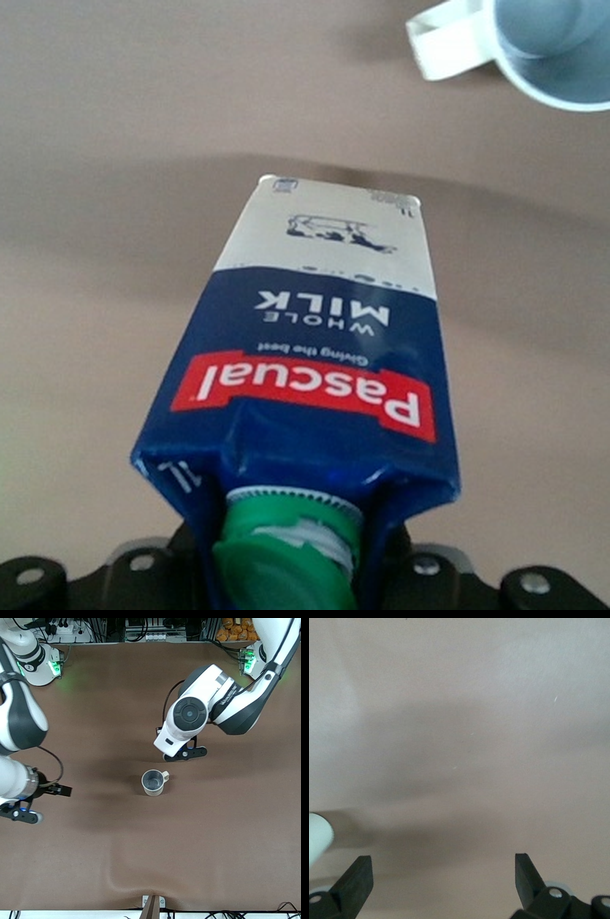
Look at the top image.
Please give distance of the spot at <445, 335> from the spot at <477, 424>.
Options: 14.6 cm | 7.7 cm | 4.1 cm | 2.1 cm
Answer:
7.7 cm
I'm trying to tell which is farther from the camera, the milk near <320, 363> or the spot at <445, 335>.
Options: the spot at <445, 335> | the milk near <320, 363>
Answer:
the spot at <445, 335>
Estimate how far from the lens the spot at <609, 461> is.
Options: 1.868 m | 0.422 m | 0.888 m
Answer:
0.422 m
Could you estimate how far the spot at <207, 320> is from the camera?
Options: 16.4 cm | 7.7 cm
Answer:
16.4 cm
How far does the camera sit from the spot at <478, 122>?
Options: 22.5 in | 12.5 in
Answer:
12.5 in
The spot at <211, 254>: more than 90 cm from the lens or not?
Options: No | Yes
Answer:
No
